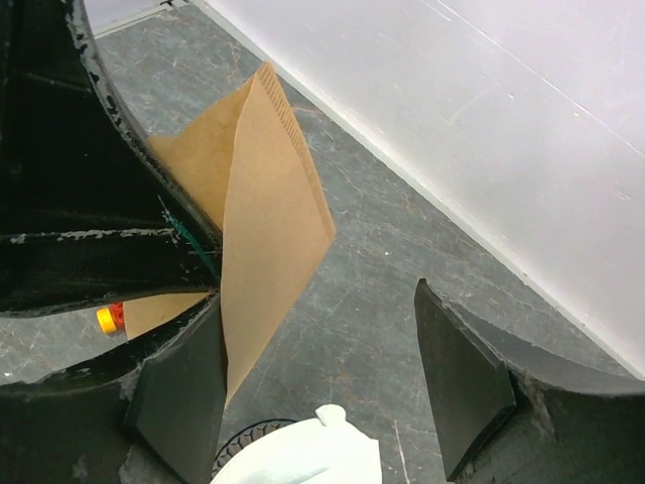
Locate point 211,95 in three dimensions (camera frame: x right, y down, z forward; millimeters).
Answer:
(-172, -227, 678)

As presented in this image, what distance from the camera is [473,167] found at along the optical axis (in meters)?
0.613

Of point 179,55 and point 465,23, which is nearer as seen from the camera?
point 465,23

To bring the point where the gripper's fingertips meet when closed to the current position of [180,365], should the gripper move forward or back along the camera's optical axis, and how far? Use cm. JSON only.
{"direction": "back", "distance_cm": 5.9}

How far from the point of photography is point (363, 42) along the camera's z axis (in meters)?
0.619

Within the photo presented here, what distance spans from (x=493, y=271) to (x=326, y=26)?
1.439 ft

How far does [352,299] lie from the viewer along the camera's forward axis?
56.1cm

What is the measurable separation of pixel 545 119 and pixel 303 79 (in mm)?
389

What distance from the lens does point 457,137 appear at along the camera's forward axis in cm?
60.3

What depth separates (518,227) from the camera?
61.6 centimetres

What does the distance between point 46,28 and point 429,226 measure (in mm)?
595

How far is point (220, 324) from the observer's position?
121 millimetres

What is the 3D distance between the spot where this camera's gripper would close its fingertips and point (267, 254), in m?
0.024

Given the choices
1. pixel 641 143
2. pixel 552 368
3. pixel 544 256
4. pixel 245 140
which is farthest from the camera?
pixel 544 256

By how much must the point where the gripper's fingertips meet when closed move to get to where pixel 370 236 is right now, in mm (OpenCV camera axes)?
(66, -25, 465)

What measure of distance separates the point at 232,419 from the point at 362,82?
0.501 metres

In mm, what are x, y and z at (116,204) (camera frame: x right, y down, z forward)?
(-58, -11, 124)

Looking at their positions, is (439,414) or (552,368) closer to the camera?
(552,368)

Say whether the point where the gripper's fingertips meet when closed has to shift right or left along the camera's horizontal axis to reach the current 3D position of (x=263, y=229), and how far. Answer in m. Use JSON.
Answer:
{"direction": "left", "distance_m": 0.021}

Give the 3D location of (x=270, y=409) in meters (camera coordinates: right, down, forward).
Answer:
(-0.057, 0.184, 0.477)

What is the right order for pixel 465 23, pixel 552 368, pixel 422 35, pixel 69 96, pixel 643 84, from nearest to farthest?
pixel 552 368 < pixel 69 96 < pixel 643 84 < pixel 465 23 < pixel 422 35

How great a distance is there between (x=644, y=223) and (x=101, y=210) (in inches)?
22.59

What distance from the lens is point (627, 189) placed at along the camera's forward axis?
0.487m

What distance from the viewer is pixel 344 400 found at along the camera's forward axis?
0.498 m

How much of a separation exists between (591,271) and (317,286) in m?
0.369

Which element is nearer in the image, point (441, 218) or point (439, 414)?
point (439, 414)

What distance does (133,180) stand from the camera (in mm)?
123
